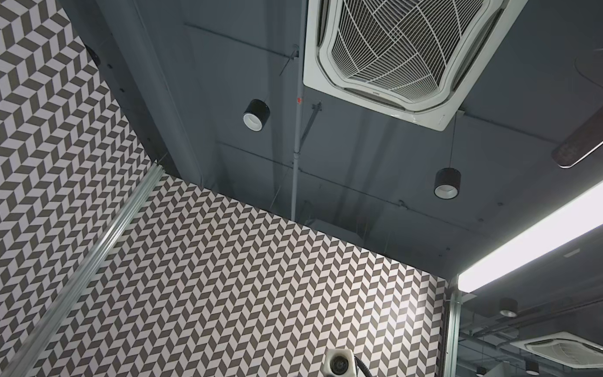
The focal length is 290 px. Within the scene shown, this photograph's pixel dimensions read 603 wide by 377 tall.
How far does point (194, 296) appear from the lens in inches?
29.88

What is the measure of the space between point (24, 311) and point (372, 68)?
1436 millimetres

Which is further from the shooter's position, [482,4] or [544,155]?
[544,155]

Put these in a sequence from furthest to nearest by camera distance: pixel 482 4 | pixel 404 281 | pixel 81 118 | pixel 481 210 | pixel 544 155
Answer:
pixel 481 210
pixel 544 155
pixel 482 4
pixel 404 281
pixel 81 118

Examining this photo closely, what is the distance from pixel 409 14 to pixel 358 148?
1.505 m

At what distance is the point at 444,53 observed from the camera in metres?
1.235

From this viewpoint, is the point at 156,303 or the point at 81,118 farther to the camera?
the point at 156,303

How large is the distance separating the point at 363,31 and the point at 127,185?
1.068m

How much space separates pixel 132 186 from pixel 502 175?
2.509m

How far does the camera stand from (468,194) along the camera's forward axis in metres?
2.555

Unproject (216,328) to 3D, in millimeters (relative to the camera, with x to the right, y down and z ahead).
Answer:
(-220, 344, 723)

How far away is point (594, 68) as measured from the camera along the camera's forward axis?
5.293 ft

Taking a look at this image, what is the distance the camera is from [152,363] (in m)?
0.670

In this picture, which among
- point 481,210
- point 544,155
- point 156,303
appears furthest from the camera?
point 481,210

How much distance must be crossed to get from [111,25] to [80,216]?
1.779 metres

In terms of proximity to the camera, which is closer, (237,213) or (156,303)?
(156,303)

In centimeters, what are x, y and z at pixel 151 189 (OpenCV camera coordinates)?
(-46.8, 0.9, 91.3)

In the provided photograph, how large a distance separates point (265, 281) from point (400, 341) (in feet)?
1.281

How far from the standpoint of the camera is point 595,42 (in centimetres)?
153.6

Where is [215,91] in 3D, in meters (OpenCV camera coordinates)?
(-0.756, -0.787, 2.683)

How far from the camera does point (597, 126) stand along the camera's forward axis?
39.5 centimetres

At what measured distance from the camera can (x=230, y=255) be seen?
2.722ft

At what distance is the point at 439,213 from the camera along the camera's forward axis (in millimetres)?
2829
